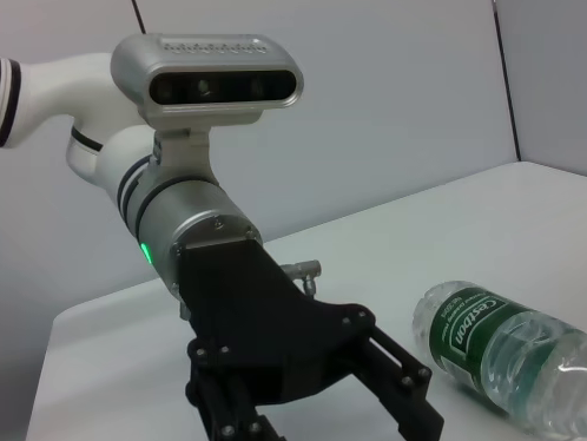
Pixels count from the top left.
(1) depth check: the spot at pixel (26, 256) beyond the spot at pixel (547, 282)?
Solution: yes
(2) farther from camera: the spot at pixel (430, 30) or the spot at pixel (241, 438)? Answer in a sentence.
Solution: Of the spot at pixel (430, 30) and the spot at pixel (241, 438), the one farther from the camera is the spot at pixel (430, 30).
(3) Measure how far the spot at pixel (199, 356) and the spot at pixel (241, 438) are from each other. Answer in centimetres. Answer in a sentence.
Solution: The spot at pixel (199, 356) and the spot at pixel (241, 438) sit about 4.4 cm from each other.
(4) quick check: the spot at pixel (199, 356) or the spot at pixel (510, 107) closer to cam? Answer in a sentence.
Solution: Of the spot at pixel (199, 356) and the spot at pixel (510, 107), the shallower in depth is the spot at pixel (199, 356).
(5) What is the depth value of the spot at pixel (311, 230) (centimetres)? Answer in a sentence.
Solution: Seen from the camera, the spot at pixel (311, 230) lies at a depth of 86.1 cm.
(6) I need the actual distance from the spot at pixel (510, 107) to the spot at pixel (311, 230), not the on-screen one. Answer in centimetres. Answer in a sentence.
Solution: Measured in 3D, the distance from the spot at pixel (510, 107) to the spot at pixel (311, 230) is 29.5 cm.
